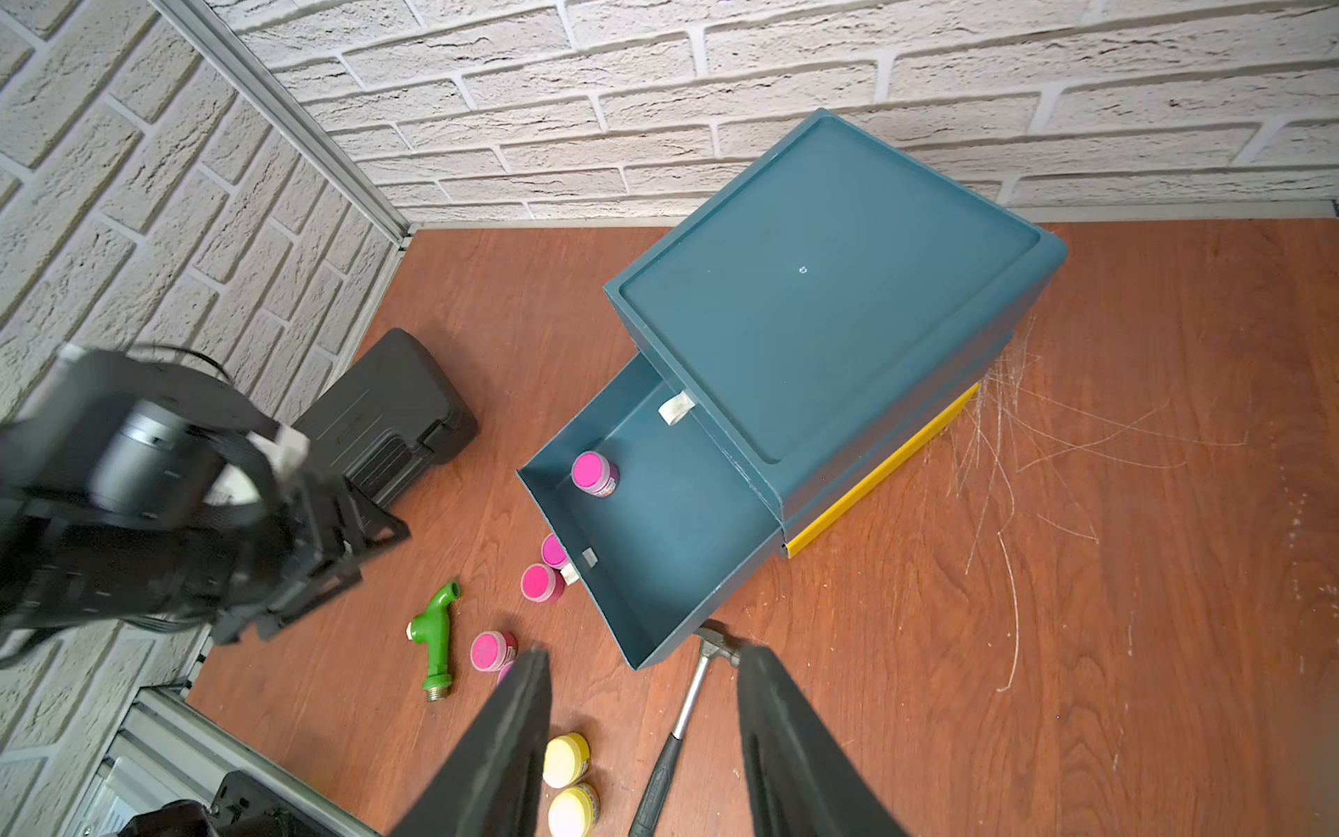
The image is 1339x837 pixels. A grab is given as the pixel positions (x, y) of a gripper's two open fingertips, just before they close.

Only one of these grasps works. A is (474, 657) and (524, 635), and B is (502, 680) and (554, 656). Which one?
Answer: A

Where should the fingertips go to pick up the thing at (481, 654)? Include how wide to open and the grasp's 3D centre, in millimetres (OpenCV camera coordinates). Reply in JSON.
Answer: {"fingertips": [[497, 682], [502, 621]], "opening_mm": 52, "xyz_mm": [-148, 227, 476]}

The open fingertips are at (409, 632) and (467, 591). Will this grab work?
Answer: Yes

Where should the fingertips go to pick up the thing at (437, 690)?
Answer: [[414, 654], [459, 644]]

